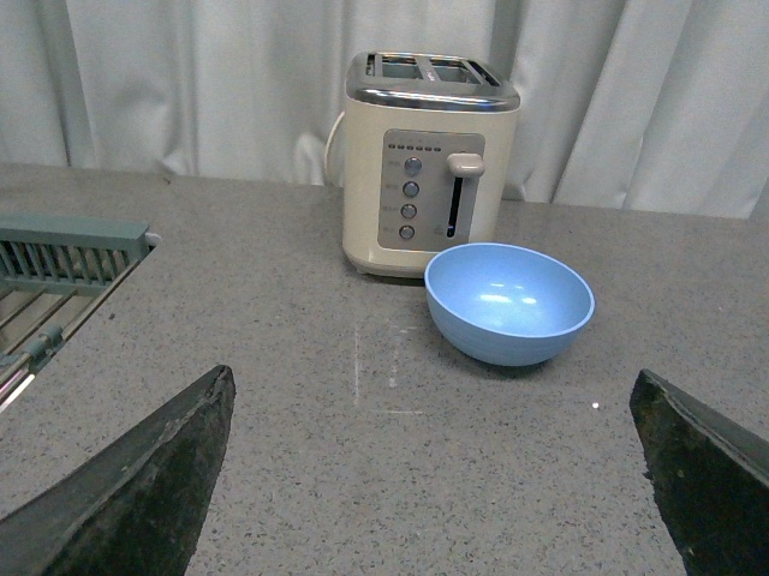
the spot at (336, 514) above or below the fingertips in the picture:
below
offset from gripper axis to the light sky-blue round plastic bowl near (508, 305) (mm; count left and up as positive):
(-106, -165)
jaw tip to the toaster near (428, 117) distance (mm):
335
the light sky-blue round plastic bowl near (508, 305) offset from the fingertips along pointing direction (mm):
303
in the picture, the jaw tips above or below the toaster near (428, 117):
below
